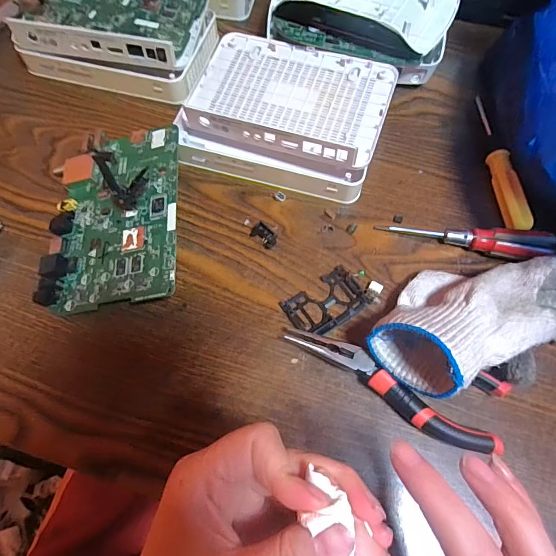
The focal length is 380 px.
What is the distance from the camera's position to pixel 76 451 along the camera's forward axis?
0.256m

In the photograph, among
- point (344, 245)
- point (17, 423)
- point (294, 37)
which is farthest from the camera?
point (294, 37)

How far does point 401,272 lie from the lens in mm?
317

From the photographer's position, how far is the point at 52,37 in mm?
353

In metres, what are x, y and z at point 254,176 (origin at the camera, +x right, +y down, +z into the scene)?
(-0.021, -0.091, 0.339)

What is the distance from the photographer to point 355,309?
0.302m

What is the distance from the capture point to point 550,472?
0.845 ft

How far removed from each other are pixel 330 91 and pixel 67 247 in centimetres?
26.8

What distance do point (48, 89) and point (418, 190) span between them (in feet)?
1.236

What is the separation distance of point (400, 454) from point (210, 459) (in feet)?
0.249

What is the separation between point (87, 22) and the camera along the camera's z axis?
1.226 feet

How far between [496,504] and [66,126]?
0.429 metres

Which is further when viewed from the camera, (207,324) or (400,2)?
(400,2)

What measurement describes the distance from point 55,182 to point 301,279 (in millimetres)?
236

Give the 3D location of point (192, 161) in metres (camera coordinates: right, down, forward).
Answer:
(-0.078, -0.105, 0.344)

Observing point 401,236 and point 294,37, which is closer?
point 401,236

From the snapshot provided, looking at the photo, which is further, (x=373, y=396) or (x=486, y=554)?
(x=373, y=396)

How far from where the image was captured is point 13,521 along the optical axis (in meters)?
0.676

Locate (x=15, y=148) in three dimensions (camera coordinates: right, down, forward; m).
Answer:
(-0.244, -0.120, 0.352)

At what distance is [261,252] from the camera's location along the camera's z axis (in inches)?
12.62

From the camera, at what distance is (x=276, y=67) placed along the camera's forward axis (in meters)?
0.363

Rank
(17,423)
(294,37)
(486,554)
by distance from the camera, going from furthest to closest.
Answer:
(294,37) > (17,423) > (486,554)

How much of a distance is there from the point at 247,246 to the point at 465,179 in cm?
21.8
